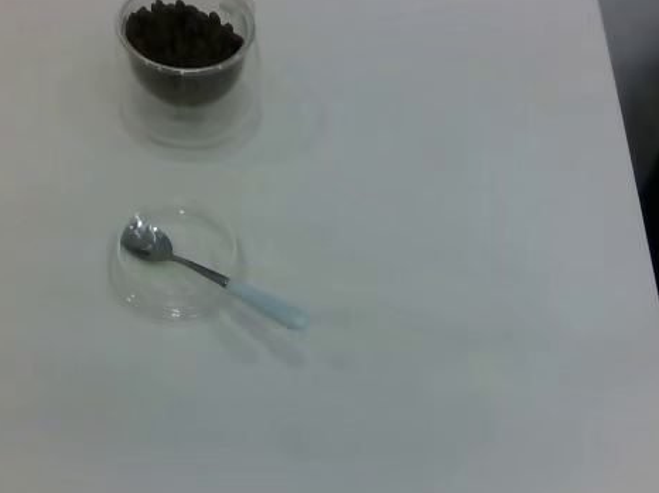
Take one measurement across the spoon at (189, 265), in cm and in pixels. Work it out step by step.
Actual span ≈ 13.0 cm
Opposite edges: (125, 230), (304, 327)
Span in the image = √((304 - 125)² + (327 - 230)²) = 204 px
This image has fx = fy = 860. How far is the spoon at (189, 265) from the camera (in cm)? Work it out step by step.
Distance = focal length × actual span / span in the image = 860 × 13.0 / 204 = 54.8 cm
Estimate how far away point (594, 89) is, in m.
0.655
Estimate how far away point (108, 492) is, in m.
0.466
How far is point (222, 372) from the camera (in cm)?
50.9
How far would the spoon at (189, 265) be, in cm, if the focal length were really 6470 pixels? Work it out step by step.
Distance = focal length × actual span / span in the image = 6470 × 13.0 / 204 = 412.3 cm
